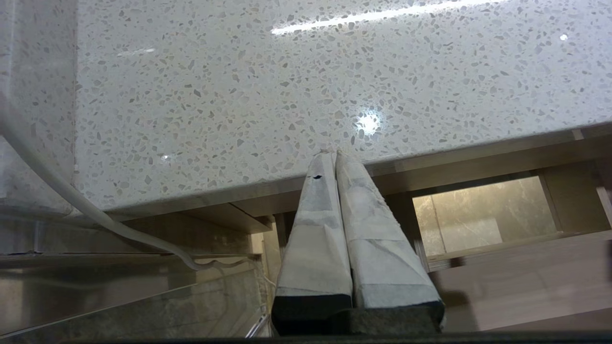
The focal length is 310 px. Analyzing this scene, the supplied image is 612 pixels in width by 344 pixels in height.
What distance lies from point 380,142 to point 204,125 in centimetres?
9.8

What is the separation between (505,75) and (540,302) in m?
0.768

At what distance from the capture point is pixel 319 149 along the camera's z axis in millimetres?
167

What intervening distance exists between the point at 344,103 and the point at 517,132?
0.316 ft

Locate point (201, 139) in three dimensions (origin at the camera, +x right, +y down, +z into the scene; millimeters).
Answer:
(-55, -20, 171)

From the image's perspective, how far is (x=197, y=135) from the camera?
6.76 inches

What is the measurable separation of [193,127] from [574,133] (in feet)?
0.711

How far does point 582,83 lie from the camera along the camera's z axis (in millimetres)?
174

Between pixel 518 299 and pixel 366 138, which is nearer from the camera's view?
pixel 366 138

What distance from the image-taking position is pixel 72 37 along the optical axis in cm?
18.6

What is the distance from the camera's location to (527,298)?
701 millimetres

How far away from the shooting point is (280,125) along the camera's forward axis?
0.172 m

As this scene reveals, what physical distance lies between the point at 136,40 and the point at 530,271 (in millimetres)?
893

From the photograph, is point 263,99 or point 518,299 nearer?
point 263,99

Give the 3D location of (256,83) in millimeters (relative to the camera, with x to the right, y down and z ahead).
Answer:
(-26, -54, 179)

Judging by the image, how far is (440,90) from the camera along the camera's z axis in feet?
0.574

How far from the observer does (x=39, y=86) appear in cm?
15.9

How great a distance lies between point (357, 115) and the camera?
0.564ft

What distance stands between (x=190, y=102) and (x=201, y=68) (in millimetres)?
22

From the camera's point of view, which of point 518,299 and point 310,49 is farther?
point 518,299

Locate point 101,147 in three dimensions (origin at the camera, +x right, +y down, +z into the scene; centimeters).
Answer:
(-11.0, -1.6, 17.1)
